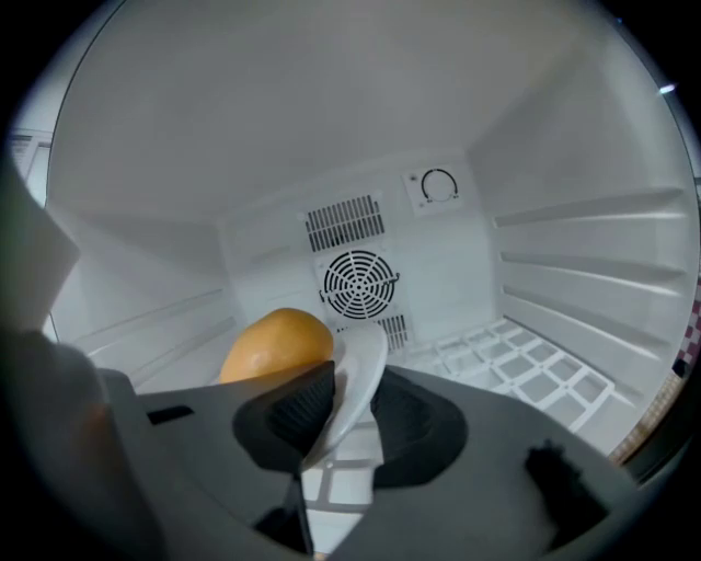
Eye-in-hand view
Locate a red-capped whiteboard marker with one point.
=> The camera can't see the red-capped whiteboard marker from here.
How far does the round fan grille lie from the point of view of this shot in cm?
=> 18.5cm.
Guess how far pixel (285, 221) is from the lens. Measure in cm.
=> 18.3cm.
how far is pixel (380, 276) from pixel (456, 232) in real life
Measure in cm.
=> 10.3cm.
